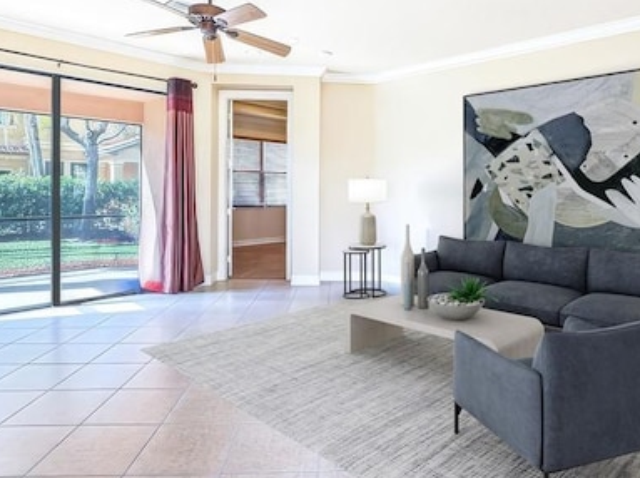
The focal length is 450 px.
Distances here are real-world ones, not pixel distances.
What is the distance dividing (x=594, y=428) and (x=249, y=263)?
21.0 ft

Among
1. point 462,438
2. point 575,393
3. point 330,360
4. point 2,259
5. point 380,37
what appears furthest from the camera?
point 2,259

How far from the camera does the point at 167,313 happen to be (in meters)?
4.94

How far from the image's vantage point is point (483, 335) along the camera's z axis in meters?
2.78

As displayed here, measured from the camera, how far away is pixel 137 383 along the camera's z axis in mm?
3245

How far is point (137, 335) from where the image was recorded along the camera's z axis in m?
4.27

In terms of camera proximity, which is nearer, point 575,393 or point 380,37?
point 575,393

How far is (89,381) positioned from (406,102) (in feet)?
14.7

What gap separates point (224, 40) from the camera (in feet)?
15.7

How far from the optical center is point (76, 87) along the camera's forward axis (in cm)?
516

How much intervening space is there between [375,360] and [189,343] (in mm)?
1578

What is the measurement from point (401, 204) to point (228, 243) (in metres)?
2.45

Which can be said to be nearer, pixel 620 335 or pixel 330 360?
pixel 620 335

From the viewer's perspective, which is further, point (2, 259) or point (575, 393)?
point (2, 259)

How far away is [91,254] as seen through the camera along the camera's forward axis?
5.77m

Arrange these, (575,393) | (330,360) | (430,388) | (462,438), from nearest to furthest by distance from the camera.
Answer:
(575,393)
(462,438)
(430,388)
(330,360)

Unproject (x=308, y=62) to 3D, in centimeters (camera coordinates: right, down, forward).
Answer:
(-12, -222, 550)

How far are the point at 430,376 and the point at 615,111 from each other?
2910 millimetres

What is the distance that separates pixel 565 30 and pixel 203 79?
429 centimetres

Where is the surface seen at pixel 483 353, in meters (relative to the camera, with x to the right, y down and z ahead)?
(0.76, 0.52, 2.07)

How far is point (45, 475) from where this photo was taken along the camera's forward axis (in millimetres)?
2288

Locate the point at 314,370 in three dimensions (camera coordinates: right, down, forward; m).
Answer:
(-0.01, 0.91, 3.34)

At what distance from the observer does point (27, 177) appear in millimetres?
5255
